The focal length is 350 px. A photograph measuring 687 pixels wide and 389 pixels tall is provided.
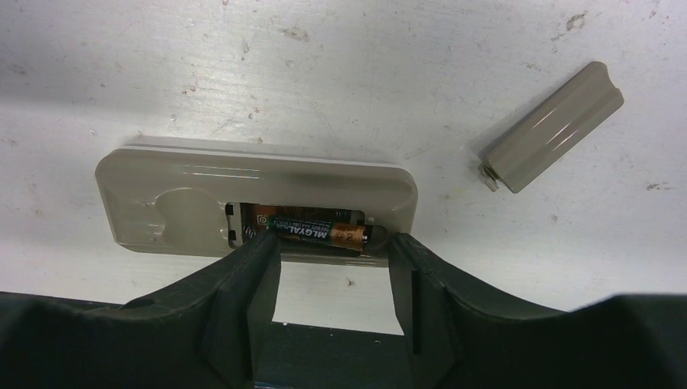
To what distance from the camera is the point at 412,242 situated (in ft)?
0.414

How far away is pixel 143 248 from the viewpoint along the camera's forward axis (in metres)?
0.153

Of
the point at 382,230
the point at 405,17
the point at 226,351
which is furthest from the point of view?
the point at 382,230

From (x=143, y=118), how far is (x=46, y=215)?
7.8cm

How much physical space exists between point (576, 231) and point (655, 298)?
6.45 inches

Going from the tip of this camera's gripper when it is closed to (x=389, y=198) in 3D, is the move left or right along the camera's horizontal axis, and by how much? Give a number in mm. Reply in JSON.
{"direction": "right", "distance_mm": 22}

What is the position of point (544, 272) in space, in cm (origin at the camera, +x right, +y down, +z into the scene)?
(10.9, 4.2, 18.7)

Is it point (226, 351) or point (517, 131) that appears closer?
point (226, 351)

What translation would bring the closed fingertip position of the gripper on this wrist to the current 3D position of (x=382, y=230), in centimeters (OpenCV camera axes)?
(2.1, -0.3, -0.1)

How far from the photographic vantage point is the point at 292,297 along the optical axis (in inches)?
7.72

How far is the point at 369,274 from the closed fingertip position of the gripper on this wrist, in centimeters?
4.9

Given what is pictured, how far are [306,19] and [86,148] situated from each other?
0.111 metres

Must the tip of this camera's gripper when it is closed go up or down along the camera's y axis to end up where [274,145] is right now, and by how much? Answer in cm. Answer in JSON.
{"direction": "up", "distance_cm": 3.9}

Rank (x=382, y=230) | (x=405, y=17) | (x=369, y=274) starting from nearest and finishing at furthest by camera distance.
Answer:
(x=405, y=17) < (x=382, y=230) < (x=369, y=274)

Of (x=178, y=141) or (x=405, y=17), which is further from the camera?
(x=178, y=141)

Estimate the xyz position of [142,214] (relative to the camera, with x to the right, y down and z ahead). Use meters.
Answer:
(-0.081, 0.008, 0.143)

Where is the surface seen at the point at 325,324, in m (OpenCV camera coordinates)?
(-0.009, 0.077, 0.207)

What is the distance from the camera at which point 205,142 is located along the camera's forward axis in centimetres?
15.1

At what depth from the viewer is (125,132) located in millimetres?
148

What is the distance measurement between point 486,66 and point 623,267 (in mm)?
139

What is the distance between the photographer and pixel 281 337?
213 mm

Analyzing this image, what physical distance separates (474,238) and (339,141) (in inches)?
3.34

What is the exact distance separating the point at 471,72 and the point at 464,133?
0.082 feet

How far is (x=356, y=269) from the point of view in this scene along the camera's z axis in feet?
0.609

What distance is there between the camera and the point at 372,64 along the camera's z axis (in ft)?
0.443

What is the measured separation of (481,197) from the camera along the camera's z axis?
16.4 cm

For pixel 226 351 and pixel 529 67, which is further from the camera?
pixel 529 67
